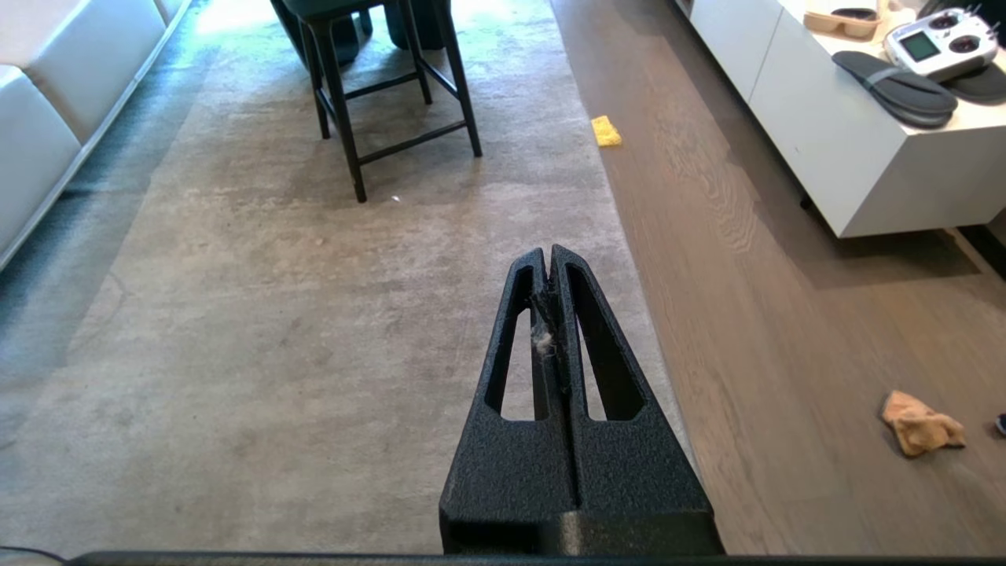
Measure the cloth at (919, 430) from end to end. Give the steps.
Real size ~ 10.9 cm
Edges: (906, 456), (932, 408)
Size in pixels = sqrt((932 - 906)**2 + (456 - 408)**2) = 55 px
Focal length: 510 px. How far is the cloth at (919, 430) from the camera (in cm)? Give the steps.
Distance from the camera = focal length * real size / size in pixels = 510 * 10.9 / 55 = 101.1 cm
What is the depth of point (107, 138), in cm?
176.5
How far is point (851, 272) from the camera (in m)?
1.284
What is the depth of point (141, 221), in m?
1.500
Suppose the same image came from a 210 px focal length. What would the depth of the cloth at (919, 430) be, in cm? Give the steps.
Distance from the camera = focal length * real size / size in pixels = 210 * 10.9 / 55 = 41.6 cm
